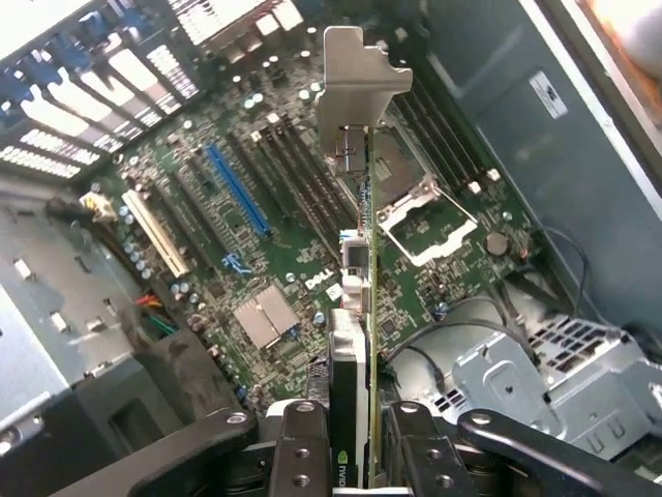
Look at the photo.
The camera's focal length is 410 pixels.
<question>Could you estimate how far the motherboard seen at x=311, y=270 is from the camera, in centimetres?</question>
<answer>In camera coordinates, the motherboard seen at x=311, y=270 has a depth of 36.8 centimetres.</answer>
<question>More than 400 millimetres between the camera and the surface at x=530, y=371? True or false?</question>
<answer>False</answer>
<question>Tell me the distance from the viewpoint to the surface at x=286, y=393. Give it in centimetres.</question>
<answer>From the lens, the surface at x=286, y=393 is about 36.9 centimetres away.</answer>
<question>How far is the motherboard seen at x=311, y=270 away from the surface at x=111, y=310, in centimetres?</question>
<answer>The vector from the motherboard seen at x=311, y=270 to the surface at x=111, y=310 has a length of 16.4 centimetres.</answer>
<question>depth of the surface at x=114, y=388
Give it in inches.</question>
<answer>The surface at x=114, y=388 appears at a camera distance of 9.2 inches.</answer>
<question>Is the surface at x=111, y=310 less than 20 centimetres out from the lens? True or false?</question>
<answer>False</answer>
